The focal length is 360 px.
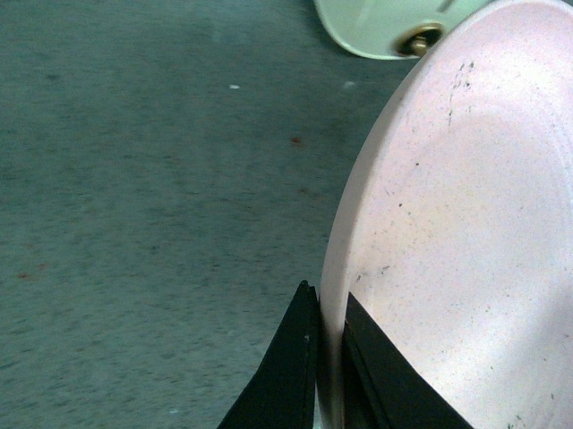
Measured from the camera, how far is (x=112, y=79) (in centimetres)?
28.2

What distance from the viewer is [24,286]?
0.244m

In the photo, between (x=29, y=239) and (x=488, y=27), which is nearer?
(x=488, y=27)

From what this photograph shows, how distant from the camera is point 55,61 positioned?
276 mm

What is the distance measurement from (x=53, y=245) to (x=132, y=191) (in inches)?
2.57

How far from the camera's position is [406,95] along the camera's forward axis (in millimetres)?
84

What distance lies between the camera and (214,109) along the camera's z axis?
0.294m

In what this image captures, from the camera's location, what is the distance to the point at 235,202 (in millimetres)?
283

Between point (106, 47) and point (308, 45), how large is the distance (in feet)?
0.560

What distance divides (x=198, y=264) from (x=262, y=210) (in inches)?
2.57

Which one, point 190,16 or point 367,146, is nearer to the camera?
point 367,146

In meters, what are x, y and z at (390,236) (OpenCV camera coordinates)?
(0.034, 0.005, 0.117)

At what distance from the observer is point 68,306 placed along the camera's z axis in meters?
0.247

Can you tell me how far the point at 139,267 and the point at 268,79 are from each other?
18.8 cm

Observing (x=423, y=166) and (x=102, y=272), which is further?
(x=102, y=272)

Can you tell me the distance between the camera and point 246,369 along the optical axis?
10.32 inches

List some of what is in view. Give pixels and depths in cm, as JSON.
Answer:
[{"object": "plate", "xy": [456, 232], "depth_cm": 13.4}]

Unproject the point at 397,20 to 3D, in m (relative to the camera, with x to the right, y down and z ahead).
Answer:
(0.084, -0.151, 0.268)
